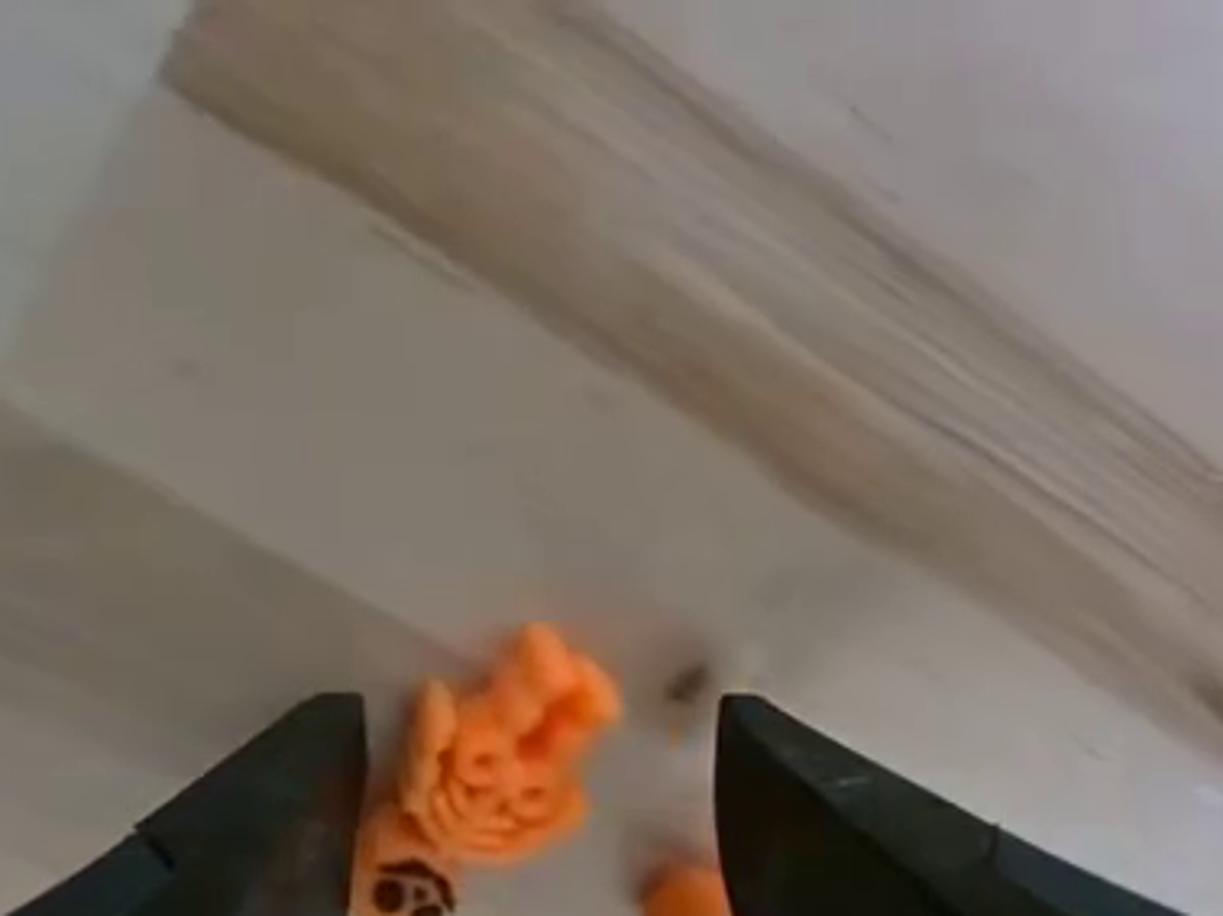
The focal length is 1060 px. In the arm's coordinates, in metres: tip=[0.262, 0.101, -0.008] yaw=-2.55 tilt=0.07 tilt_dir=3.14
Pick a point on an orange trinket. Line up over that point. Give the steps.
Orange trinket: at (483, 771)
Where the gripper would land: (559, 755)
Offset right in the image ~ -0.008 m
Offset up in the image ~ 0.002 m
Image right, in the arm's axes = (cos(yaw), sin(yaw)) = (cos(-2.55), sin(-2.55)) = (-0.830, -0.558)
Image up, in the arm's axes = (-sin(yaw), cos(yaw)) = (0.558, -0.830)
Move = offset right * image right + offset up * image up = -0.008 * (-0.830, -0.558) + 0.002 * (0.558, -0.830) = (0.008, 0.003) m
New position = tip + move = (0.262, 0.101) + (0.008, 0.003) = (0.270, 0.104) m
Length of the move = sqrt(0.008**2 + 0.003**2) = 0.009 m
Already lined up (within 0.02 m)? 0.009 < 0.02, so yes
